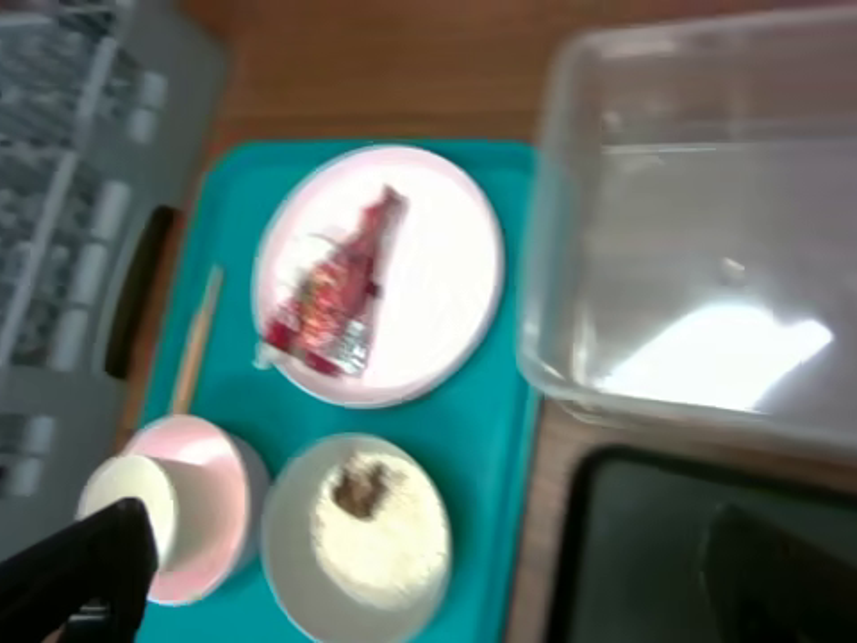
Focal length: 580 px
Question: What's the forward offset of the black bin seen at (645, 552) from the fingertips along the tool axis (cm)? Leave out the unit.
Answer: 16.7

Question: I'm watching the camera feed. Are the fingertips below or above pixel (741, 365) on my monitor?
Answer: below

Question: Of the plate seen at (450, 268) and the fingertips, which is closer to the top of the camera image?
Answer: the plate seen at (450, 268)

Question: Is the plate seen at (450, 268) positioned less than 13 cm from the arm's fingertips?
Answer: no

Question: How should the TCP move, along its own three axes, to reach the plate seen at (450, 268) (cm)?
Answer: 1.5 right / 6.0 down / 29.6 forward

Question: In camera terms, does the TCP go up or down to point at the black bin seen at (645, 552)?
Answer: down

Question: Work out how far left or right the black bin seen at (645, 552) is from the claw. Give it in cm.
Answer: 12.1 right

